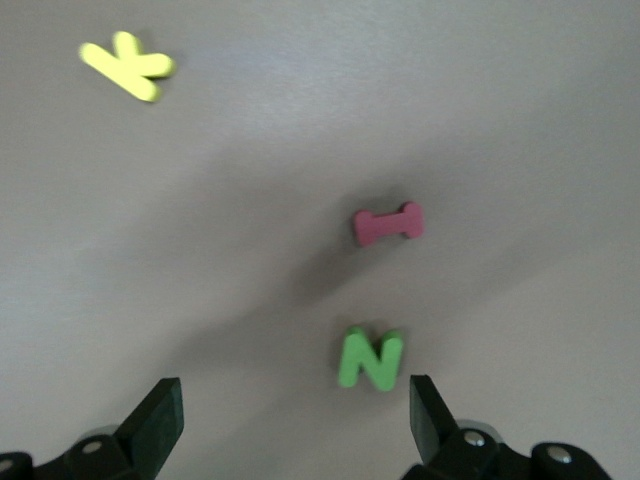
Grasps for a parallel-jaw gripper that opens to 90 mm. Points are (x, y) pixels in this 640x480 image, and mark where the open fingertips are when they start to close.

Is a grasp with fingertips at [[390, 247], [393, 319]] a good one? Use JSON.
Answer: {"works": false, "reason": "misses"}

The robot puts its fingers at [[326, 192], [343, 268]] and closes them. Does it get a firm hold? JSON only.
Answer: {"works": false, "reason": "misses"}

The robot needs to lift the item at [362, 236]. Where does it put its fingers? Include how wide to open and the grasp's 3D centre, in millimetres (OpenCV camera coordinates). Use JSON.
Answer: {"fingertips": [[379, 181], [392, 258]], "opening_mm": 39, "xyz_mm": [31, -10, 190]}

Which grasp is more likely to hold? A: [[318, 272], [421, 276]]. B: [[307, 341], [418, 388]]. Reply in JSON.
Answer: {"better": "B", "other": "misses"}

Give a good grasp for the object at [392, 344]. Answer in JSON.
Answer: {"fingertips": [[320, 351], [416, 360]]}

